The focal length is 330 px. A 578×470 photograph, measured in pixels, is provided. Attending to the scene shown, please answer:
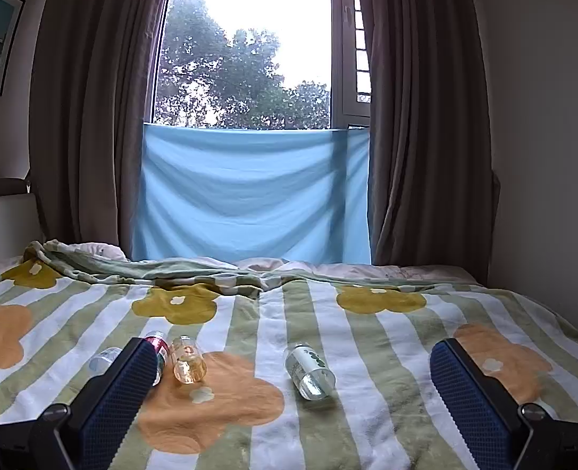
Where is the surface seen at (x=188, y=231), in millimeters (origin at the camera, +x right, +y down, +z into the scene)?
(-448, -19, 1415)

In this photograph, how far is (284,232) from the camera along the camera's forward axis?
4.735 ft

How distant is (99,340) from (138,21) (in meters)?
1.269

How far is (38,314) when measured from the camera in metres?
0.621

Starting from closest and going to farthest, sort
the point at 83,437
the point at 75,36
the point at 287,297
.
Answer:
the point at 83,437 → the point at 287,297 → the point at 75,36

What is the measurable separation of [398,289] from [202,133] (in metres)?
1.029

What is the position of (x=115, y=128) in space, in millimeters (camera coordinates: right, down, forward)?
(-708, -441, 1151)

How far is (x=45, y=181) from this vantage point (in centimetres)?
114.6

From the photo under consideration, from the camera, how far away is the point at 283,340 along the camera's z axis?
0.683 m

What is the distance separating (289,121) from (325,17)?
583 mm

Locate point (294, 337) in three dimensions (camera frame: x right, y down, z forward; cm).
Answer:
(1.3, 22.5, 69.4)

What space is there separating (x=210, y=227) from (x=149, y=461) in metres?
1.156

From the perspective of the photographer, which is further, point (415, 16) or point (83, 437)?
point (415, 16)

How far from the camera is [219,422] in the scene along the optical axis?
1.369ft

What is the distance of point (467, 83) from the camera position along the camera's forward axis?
1193mm

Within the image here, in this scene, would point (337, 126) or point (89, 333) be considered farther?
point (337, 126)

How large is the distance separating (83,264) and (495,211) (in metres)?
1.611

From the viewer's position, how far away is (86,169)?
3.693 feet

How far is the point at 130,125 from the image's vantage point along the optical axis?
118.1cm

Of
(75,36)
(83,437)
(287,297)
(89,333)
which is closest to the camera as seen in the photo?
(83,437)

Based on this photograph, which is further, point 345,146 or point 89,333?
point 345,146

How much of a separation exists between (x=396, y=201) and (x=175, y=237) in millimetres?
968

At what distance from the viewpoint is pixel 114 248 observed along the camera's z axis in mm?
1057
